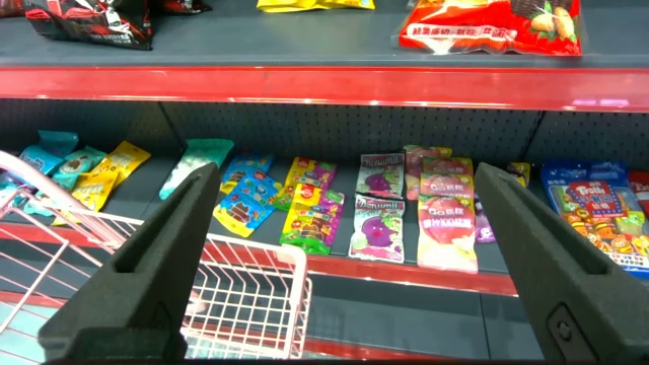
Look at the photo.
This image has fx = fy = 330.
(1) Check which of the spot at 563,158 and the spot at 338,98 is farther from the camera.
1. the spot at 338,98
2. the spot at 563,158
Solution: 2.
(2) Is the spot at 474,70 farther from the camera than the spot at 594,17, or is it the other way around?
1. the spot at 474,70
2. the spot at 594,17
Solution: 2.
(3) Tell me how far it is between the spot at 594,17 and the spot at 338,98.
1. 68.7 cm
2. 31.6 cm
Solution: 2.
